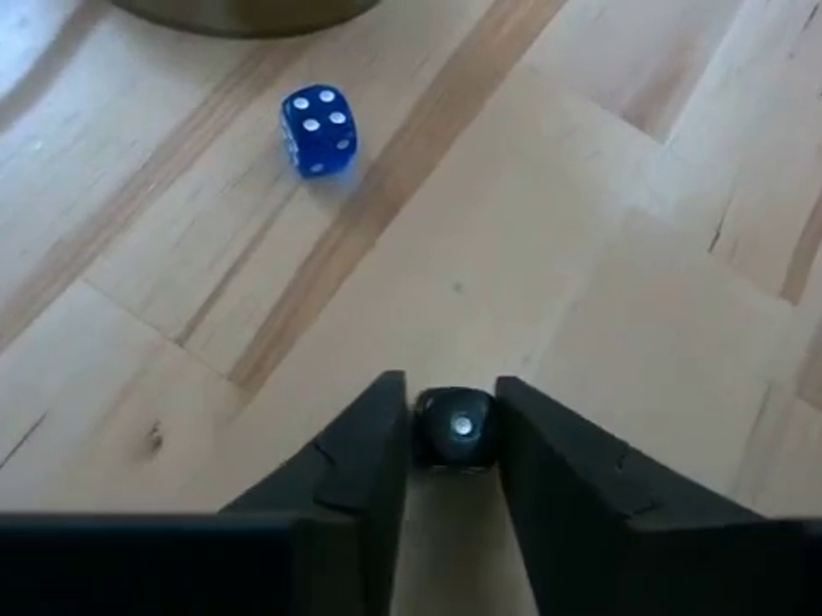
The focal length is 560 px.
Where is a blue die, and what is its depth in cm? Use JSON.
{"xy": [317, 118], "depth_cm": 11.1}
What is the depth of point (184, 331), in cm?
9.9
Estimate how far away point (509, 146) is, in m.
0.122
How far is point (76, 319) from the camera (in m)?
0.097
